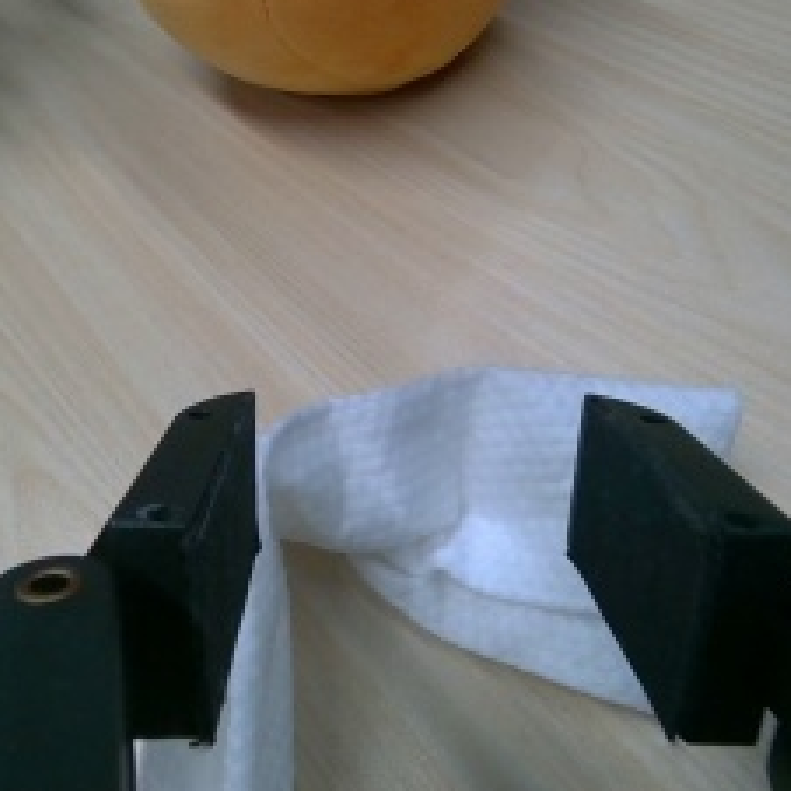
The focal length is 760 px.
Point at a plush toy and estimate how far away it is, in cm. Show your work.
Pixel: (341, 36)
Edge pixels: (169, 35), (481, 35)
Span in pixels = 481 - 169 = 312 px
Real span ≈ 9.6 cm
Distance = focal length × real span / span in pixels = 760 × 9.6 / 312 = 23.4 cm
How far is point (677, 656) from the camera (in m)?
0.074
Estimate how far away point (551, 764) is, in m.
0.133
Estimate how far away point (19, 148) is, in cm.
29.1
